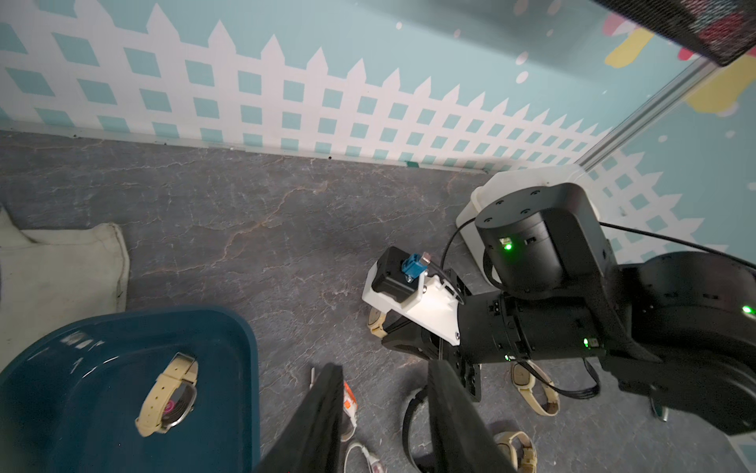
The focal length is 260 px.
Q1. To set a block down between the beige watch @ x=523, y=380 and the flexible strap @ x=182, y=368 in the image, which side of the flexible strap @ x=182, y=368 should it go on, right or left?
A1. Right

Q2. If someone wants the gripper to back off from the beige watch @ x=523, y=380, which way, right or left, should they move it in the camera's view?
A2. Left

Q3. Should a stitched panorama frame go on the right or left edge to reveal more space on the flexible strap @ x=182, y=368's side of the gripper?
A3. Left

